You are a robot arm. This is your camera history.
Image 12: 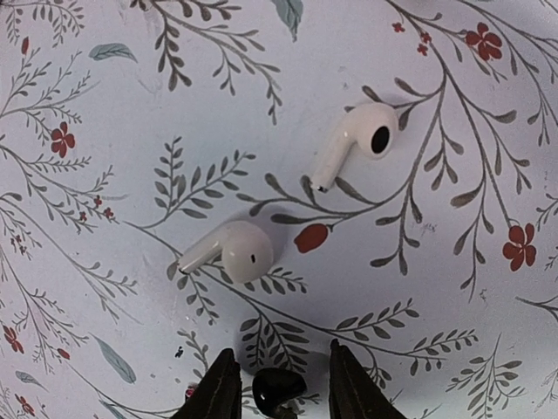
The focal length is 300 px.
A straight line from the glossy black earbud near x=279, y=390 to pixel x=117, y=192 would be 8.9 cm long.
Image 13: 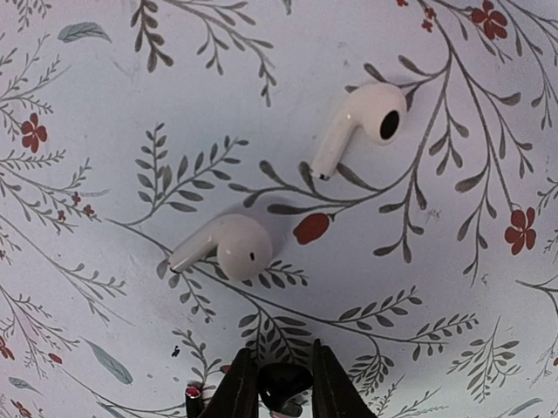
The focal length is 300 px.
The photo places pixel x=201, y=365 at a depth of 9.5 cm.
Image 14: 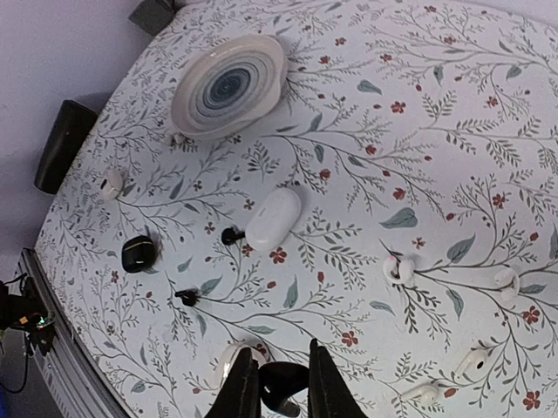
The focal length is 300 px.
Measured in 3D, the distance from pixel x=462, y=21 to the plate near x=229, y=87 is 34.1 cm.
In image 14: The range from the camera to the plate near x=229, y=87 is 39.1 cm.
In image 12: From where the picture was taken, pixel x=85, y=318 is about 10.1 cm away.
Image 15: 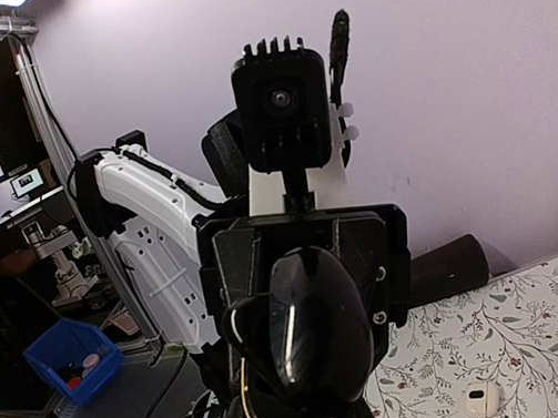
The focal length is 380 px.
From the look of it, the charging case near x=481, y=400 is 37.1 cm from the camera.
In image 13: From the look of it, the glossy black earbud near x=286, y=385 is 8.6 cm from the camera.
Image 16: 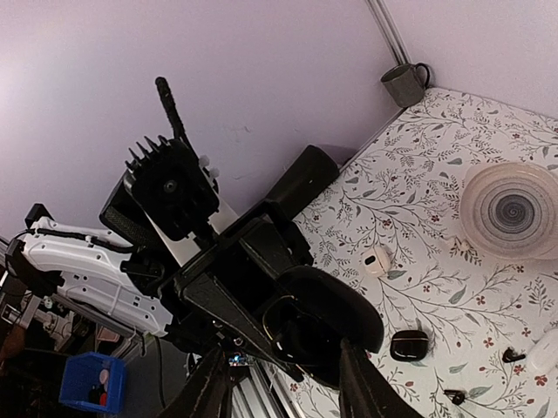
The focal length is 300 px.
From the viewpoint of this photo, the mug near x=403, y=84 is 63.7 cm away.
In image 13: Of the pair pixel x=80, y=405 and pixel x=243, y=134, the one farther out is pixel x=80, y=405.
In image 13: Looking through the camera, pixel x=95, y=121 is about 7.8 cm away.
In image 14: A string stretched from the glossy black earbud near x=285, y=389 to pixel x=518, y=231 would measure 24.5 cm.
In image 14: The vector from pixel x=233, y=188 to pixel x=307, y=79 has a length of 16.6 cm.
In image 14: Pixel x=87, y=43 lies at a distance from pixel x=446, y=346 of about 85.1 cm.
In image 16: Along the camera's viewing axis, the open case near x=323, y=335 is 10.5 cm out.
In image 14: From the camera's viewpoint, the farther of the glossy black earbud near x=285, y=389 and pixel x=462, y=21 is pixel x=462, y=21.
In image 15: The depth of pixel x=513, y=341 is 45.3 cm.
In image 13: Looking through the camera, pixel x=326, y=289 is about 8.8 cm away.
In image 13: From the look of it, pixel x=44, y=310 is 9.3 cm from the camera.
